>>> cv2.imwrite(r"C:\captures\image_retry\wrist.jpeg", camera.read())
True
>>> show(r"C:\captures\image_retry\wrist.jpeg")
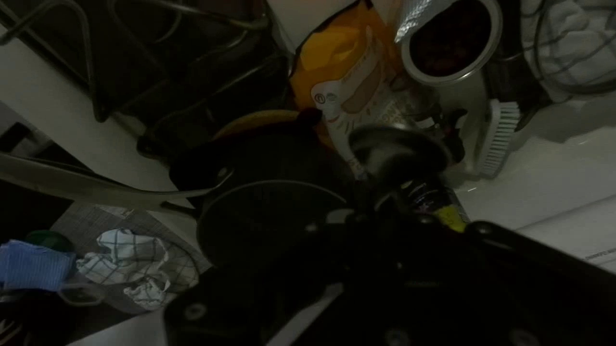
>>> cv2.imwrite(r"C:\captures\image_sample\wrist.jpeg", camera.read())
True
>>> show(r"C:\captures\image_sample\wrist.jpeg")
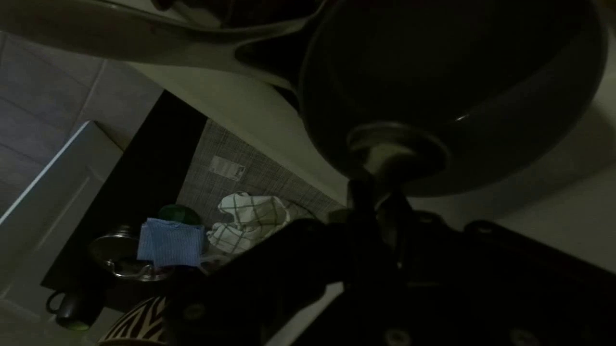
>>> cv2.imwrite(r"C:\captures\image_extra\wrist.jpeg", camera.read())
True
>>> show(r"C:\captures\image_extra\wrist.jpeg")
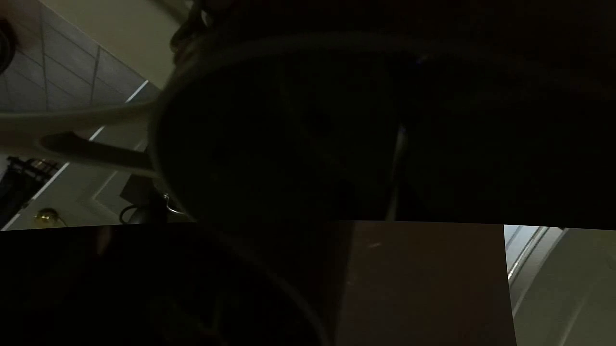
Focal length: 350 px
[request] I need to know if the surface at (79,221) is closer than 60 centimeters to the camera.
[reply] No.
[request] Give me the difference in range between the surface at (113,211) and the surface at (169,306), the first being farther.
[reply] Around 121.3 centimeters.
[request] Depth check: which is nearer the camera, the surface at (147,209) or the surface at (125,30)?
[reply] The surface at (125,30).
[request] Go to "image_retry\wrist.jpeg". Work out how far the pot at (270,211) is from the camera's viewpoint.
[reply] Around 32.2 centimeters.
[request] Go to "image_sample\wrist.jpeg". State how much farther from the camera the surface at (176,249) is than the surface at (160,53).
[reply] Around 66.6 centimeters.
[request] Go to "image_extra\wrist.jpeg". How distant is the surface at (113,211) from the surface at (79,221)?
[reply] Around 12.0 centimeters.
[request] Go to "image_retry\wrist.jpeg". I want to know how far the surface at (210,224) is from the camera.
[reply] Around 32.9 centimeters.
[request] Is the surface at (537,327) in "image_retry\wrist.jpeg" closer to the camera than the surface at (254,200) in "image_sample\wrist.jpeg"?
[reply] Yes.
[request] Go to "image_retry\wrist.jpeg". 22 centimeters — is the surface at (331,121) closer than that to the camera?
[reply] No.
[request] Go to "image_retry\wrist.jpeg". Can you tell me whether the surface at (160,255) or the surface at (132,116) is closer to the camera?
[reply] The surface at (132,116).
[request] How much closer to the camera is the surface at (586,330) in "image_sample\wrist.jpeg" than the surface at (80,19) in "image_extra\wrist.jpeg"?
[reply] 18.4 centimeters.
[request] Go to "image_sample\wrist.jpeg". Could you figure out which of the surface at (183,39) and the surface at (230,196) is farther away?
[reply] The surface at (230,196).
